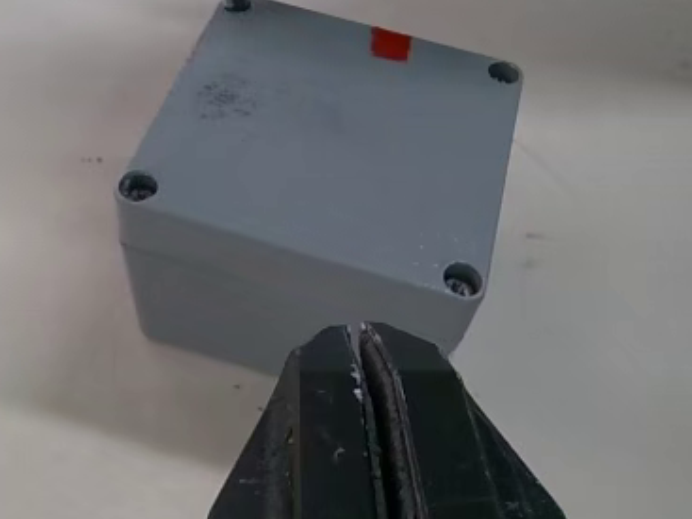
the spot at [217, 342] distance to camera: 17.8 cm
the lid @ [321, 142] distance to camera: 15.7 cm
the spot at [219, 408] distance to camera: 18.1 cm
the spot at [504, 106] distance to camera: 17.4 cm
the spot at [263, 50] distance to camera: 17.1 cm
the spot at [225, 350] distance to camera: 18.1 cm
